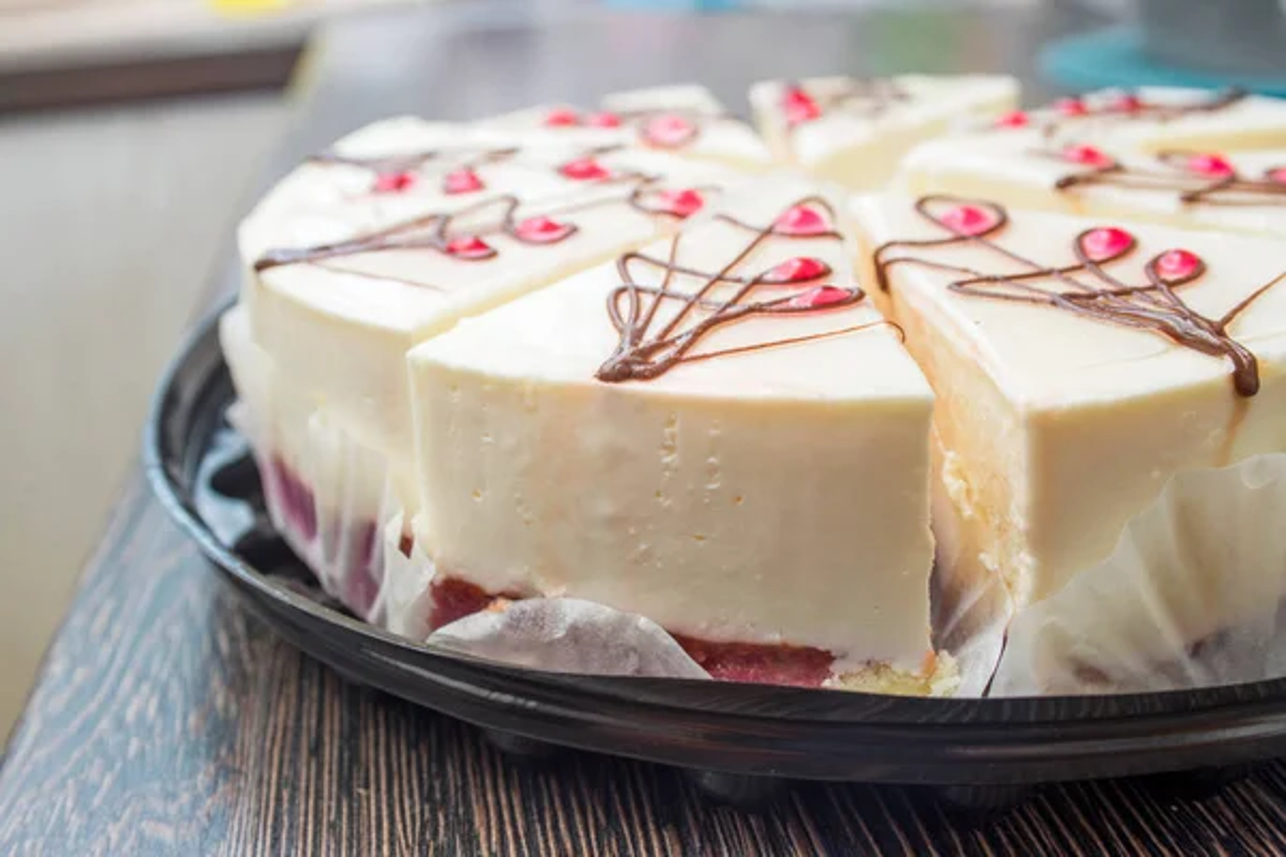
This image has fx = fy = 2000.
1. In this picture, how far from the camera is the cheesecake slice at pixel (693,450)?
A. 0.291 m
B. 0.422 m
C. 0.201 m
A. 0.291 m
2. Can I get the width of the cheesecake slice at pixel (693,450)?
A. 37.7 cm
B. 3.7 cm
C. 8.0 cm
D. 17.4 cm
C. 8.0 cm
